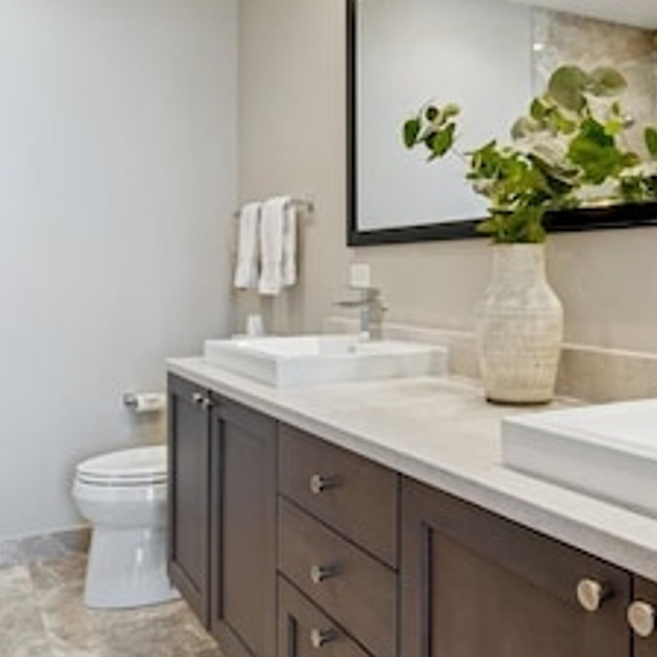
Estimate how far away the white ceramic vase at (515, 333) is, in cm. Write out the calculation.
Opposite edges: (525, 243), (517, 405)
True span ≈ 31.5 cm
Apparent span = √((525 − 517)² + (405 − 243)²) = 162 px
Focal length ≈ 780 px
Distance from the camera = focal length × true span / apparent span = 780 × 31.5 / 162 = 151.7 cm
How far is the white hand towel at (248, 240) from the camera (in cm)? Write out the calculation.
Opposite edges: (252, 202), (244, 290)
True span ≈ 33.1 cm
Apparent span = √((252 − 244)² + (290 − 202)²) = 88 px
Distance from the camera = focal length × true span / apparent span = 780 × 33.1 / 88 = 293.4 cm
